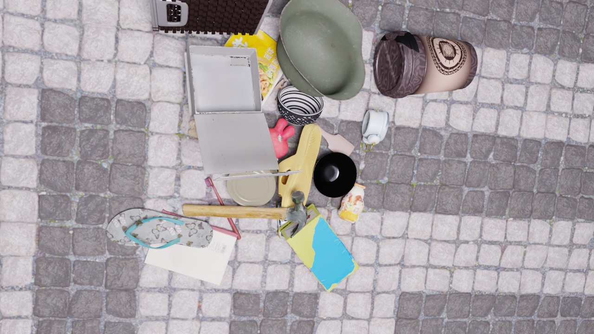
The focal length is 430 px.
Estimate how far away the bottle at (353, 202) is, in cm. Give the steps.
Edge pixels: (360, 184), (345, 221)
Real span across the view ~ 11.0 cm
Apparent span = sqrt((360 - 345)**2 + (221 - 184)**2) = 40 px
Distance = focal length * real span / apparent span = 430 * 11.0 / 40 = 118.2 cm
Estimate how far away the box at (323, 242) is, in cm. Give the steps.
Edge pixels: (286, 221), (335, 287)
Real span across the view ~ 22.4 cm
Apparent span = sqrt((335 - 286)**2 + (287 - 221)**2) = 82 px
Distance = focal length * real span / apparent span = 430 * 22.4 / 82 = 117.5 cm
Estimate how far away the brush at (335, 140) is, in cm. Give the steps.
Edge pixels: (321, 135), (354, 147)
Real span across the view ~ 9.8 cm
Apparent span = sqrt((354 - 321)**2 + (147 - 135)**2) = 35 px
Distance = focal length * real span / apparent span = 430 * 9.8 / 35 = 120.4 cm
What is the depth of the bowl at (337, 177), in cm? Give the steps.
Edge pixels: (335, 152), (335, 197)
Real span across the view ~ 12.6 cm
Apparent span = 197 - 152 = 45 px
Distance = focal length * real span / apparent span = 430 * 12.6 / 45 = 120.4 cm
